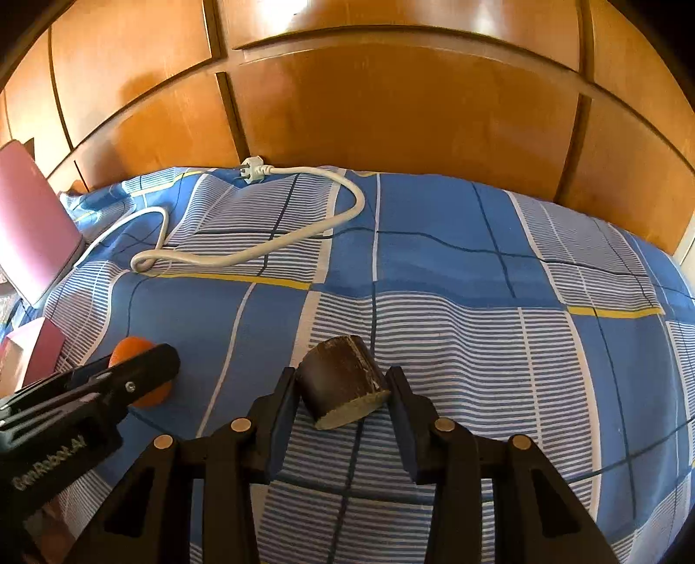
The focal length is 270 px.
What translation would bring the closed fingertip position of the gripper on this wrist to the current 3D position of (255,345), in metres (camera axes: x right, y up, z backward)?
(-0.048, 0.013, -0.009)

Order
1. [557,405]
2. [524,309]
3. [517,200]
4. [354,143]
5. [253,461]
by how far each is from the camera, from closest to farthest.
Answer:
[253,461] < [557,405] < [524,309] < [517,200] < [354,143]

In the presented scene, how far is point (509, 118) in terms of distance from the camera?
0.599 feet

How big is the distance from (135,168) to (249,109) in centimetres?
22.0

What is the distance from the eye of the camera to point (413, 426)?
7.7cm

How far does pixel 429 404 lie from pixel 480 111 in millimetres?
269

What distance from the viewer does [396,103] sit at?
20.3 cm

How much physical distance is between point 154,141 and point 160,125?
0.092ft

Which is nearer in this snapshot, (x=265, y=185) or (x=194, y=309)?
(x=194, y=309)

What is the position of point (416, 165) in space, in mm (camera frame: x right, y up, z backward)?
(80, 147, -252)

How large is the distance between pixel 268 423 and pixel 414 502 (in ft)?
0.228

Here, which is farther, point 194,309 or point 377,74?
point 377,74

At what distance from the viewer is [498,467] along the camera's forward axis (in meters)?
0.060

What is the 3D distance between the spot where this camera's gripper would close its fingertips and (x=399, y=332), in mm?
36

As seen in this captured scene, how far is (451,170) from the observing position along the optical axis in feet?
0.810

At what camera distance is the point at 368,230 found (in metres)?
0.176

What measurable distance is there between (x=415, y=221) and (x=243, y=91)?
0.232 m

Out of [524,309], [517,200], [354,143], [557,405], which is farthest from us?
[354,143]

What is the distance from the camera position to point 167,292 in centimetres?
16.0

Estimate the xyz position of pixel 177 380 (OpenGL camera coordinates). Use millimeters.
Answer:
(-93, -44, -127)

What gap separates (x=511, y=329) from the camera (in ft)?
0.431

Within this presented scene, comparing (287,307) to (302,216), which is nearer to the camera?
(287,307)

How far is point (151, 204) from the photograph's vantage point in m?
0.279

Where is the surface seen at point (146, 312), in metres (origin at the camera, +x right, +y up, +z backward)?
(-0.136, -0.006, -0.150)

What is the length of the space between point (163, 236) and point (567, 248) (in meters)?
0.382

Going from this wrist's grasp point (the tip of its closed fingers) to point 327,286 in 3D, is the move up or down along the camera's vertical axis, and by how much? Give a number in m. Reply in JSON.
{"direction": "up", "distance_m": 0.046}

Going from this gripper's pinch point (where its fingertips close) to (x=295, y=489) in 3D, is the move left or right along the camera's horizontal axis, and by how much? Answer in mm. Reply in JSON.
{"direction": "left", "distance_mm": 21}
